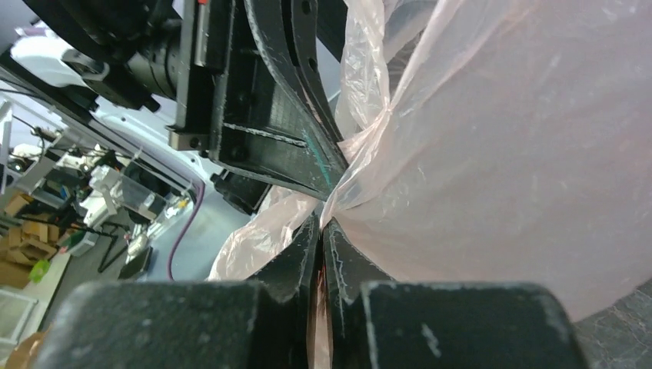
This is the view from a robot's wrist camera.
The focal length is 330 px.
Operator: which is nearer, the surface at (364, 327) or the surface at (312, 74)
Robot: the surface at (364, 327)
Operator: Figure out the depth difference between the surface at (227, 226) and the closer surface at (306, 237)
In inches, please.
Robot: about 22.6 inches
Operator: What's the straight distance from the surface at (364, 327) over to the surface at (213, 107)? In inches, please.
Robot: about 6.6 inches
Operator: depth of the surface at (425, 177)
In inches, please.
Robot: about 6.8 inches
